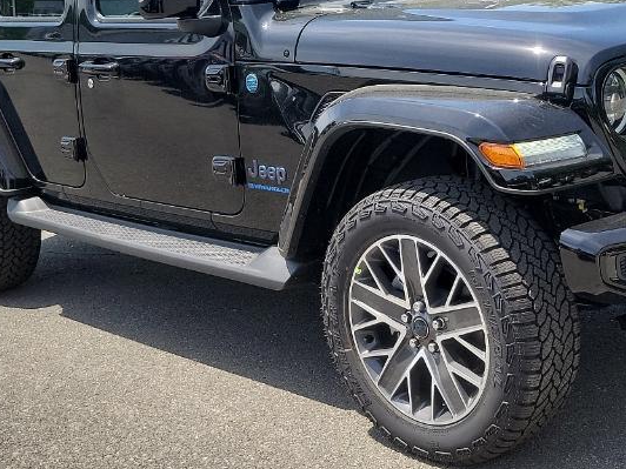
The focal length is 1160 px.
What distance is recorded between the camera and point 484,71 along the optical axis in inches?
136

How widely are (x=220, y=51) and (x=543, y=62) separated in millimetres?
1383

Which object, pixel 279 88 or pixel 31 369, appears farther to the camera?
pixel 31 369

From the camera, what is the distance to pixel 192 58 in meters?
4.37

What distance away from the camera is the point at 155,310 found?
18.4 ft

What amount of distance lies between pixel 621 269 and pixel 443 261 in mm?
575

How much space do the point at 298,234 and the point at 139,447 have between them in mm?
902

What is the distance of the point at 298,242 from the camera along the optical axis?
3.99 meters

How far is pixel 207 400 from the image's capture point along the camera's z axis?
4.40 metres

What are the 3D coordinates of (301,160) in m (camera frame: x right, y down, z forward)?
(-0.04, -0.25, 3.89)

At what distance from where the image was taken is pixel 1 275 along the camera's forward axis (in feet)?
19.2

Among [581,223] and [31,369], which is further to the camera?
[31,369]

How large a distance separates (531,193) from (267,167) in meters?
1.27

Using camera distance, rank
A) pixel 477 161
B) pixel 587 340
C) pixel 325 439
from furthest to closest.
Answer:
1. pixel 587 340
2. pixel 325 439
3. pixel 477 161

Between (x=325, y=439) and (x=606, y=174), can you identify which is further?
(x=325, y=439)

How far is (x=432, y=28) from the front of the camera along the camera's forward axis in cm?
366

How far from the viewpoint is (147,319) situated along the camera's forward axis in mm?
5500

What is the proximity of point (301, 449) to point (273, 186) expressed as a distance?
0.95 m

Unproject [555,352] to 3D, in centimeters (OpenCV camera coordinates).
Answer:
(70, 34, 334)

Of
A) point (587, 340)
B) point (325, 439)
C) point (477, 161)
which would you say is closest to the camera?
point (477, 161)

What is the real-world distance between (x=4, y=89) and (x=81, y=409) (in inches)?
71.1

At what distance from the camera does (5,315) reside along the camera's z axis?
5.73 m

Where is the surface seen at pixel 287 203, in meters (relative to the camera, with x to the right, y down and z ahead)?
(-0.09, -0.11, 4.06)
